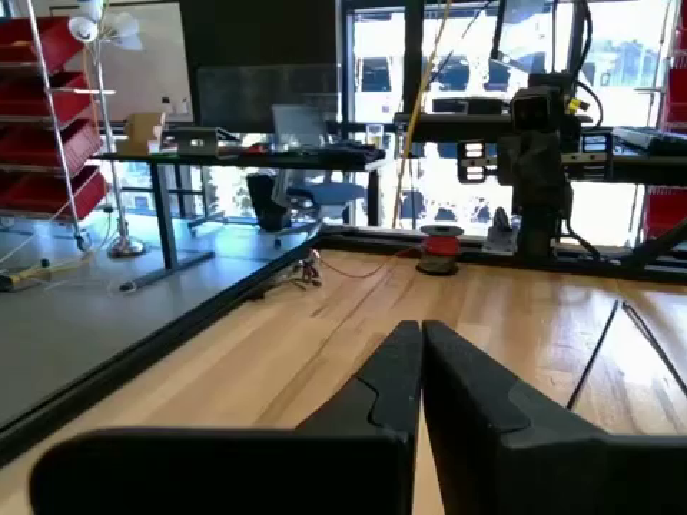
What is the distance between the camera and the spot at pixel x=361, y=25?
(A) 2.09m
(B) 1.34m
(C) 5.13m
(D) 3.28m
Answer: D
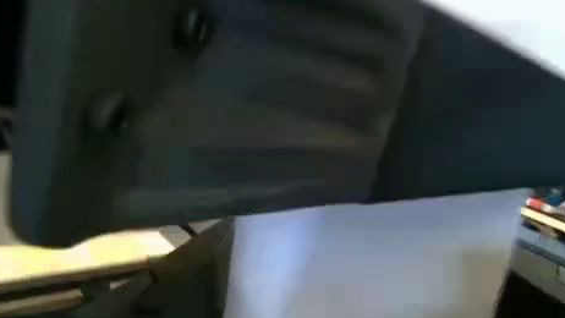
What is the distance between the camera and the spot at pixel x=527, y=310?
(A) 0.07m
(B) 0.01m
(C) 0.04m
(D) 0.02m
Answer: A
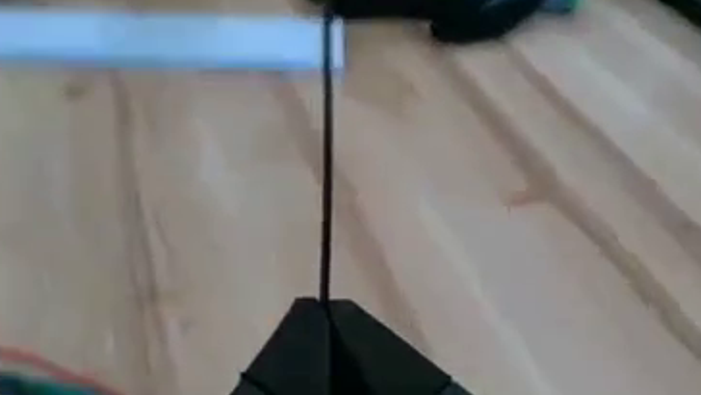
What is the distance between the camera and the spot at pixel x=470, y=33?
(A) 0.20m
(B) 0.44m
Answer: B
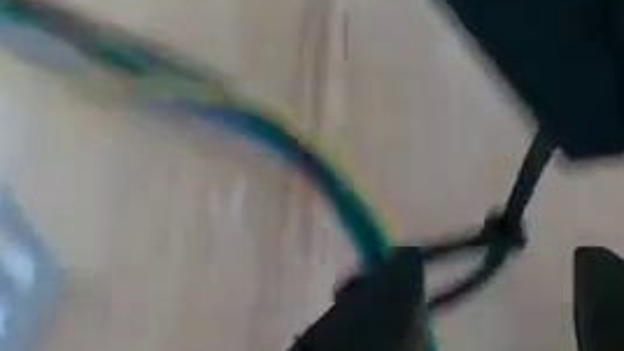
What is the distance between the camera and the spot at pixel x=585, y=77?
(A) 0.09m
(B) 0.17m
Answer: A
